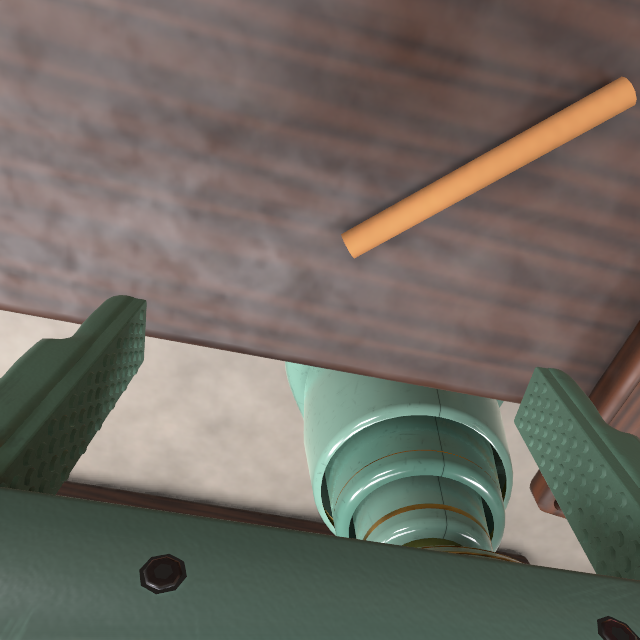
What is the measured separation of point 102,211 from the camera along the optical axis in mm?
378

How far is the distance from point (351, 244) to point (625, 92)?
0.627 feet

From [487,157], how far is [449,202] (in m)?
0.04

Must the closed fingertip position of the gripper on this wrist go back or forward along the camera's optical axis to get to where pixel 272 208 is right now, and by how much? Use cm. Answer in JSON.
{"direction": "forward", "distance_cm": 22.2}

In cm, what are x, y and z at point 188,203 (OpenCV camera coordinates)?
(-9.4, -8.3, 37.4)

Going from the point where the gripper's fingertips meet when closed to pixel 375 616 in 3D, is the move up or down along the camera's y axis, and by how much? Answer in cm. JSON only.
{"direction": "down", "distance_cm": 1.9}

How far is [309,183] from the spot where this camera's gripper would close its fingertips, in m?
0.24

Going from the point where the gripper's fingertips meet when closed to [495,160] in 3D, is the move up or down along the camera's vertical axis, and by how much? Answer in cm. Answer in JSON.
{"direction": "up", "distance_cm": 11.6}

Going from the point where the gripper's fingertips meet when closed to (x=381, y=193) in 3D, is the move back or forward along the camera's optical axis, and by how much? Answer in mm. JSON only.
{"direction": "forward", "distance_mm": 216}

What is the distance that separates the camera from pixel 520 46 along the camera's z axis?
0.33m

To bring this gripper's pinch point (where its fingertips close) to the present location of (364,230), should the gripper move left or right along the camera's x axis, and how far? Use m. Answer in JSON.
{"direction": "right", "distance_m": 0.025}

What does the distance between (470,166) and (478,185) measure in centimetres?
1.3

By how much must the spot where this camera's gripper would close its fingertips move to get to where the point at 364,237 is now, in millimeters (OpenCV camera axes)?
(25, -69, 209)

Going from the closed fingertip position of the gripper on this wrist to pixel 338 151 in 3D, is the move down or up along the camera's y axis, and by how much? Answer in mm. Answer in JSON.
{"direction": "up", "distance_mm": 127}

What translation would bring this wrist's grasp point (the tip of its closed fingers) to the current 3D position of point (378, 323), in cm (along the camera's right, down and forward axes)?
(4.0, -1.0, 25.7)

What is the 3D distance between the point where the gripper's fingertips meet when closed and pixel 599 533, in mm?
75

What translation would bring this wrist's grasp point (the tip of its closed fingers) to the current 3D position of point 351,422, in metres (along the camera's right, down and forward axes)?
(0.041, 0.139, 0.626)

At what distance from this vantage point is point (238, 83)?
342mm

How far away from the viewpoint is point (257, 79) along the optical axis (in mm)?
340

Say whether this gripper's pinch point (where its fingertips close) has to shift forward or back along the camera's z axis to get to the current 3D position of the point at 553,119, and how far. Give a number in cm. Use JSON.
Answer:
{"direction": "forward", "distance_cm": 18.0}
